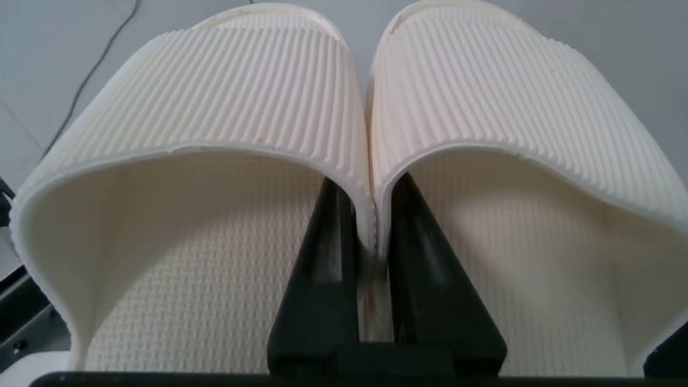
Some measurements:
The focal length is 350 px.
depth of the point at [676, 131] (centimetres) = 33
